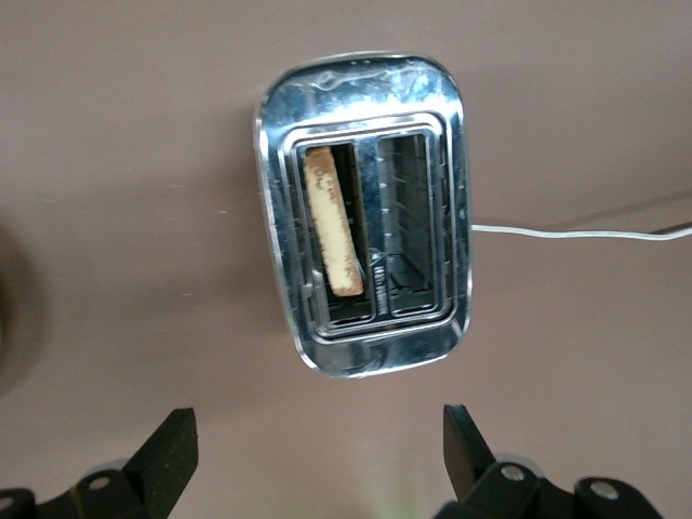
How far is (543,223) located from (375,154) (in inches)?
12.68

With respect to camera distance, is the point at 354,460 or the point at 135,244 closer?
the point at 135,244

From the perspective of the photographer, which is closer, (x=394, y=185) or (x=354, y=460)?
(x=394, y=185)

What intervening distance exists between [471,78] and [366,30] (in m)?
0.13

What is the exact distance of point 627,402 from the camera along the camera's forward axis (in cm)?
63.3

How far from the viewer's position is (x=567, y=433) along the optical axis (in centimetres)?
63.7

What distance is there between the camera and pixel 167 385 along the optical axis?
20.74 inches

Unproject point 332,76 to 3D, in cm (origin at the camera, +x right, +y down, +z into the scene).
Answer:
(-1.1, -12.4, 27.9)

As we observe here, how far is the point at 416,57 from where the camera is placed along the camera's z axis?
28.5cm

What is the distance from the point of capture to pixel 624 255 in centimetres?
55.5

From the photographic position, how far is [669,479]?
0.69m

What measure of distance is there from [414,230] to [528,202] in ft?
0.76

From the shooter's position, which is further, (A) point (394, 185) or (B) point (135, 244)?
(B) point (135, 244)

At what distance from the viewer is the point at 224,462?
573mm

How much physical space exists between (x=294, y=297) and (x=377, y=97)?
0.518 feet

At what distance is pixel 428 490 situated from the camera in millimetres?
636

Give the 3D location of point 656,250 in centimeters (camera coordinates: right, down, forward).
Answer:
(41.5, -1.5, 55.9)
